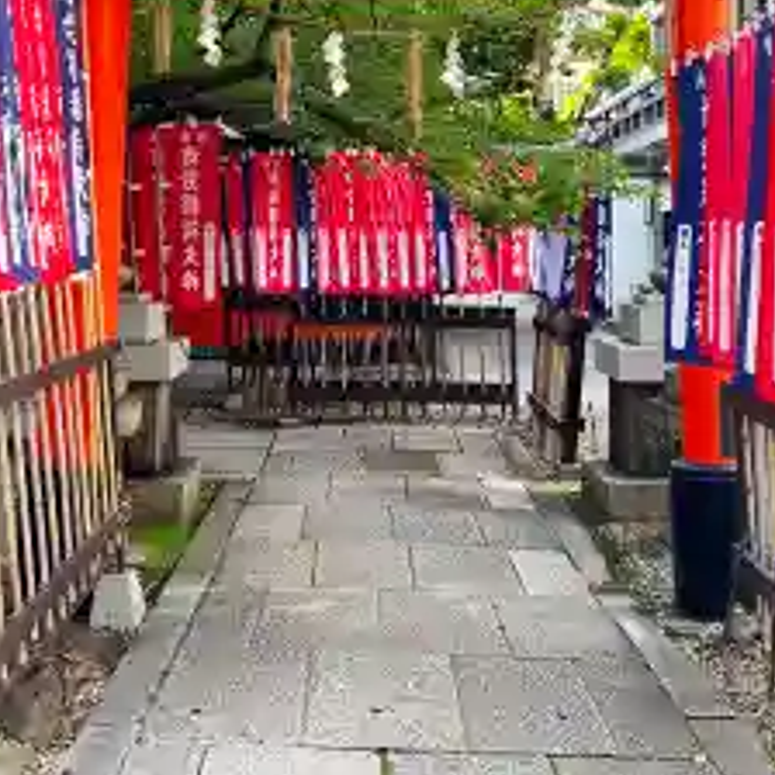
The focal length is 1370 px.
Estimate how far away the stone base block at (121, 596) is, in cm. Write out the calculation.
Opposite edges: (126, 566), (126, 634)
True size ≈ 31.0 cm
Apparent size = 634 − 566 = 68 px
Distance = focal length × true size / apparent size = 1370 × 31.0 / 68 = 624.6 cm
